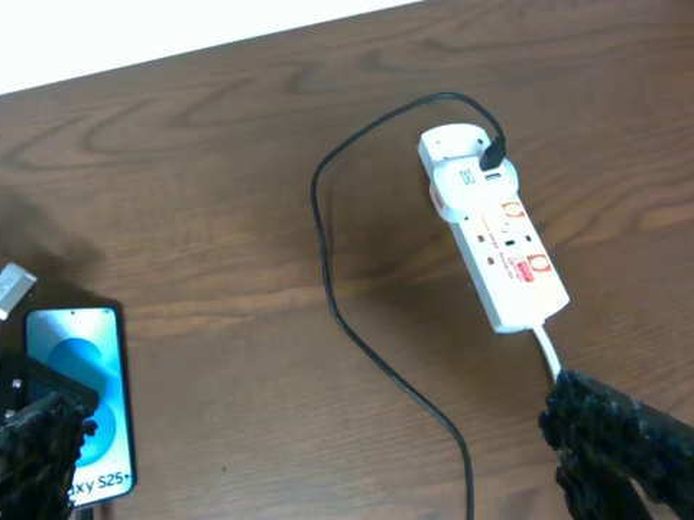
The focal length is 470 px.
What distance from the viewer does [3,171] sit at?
48.7 cm

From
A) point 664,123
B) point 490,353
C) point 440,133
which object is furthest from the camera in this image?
point 664,123

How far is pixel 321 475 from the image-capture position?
372mm

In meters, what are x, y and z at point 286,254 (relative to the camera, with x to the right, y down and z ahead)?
(-0.059, -0.005, 0.450)

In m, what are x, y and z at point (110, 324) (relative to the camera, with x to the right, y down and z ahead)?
(-0.215, 0.059, 0.406)

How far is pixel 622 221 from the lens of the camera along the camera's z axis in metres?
0.47

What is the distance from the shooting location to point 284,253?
45.1 cm

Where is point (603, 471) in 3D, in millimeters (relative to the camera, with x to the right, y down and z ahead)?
(43, 36, 84)

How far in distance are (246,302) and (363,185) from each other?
0.551 ft

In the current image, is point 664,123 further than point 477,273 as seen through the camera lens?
Yes

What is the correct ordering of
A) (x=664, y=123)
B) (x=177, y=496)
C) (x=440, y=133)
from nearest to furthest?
(x=177, y=496) < (x=440, y=133) < (x=664, y=123)

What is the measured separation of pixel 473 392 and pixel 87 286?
36.7cm

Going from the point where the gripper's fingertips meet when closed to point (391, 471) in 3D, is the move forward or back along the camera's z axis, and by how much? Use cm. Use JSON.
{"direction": "forward", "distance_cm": 28.0}

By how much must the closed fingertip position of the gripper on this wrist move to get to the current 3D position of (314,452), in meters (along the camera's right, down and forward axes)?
(-0.017, 0.121, 0.284)

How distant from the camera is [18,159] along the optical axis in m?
0.49

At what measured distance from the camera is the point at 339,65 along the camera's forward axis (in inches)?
21.67

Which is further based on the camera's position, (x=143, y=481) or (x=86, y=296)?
(x=86, y=296)

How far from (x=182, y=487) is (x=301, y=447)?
0.10m

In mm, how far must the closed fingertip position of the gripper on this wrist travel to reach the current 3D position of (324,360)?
319

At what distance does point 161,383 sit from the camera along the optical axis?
397mm

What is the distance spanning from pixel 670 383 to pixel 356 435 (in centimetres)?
25.8

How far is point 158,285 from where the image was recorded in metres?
0.43

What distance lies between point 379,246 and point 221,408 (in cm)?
20.5

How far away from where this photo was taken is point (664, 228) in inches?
18.37

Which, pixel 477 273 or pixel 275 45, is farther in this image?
pixel 275 45

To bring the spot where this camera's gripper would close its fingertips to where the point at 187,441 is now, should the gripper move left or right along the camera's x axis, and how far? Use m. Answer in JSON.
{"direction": "left", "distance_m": 0.123}

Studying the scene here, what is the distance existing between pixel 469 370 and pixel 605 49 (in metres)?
0.41
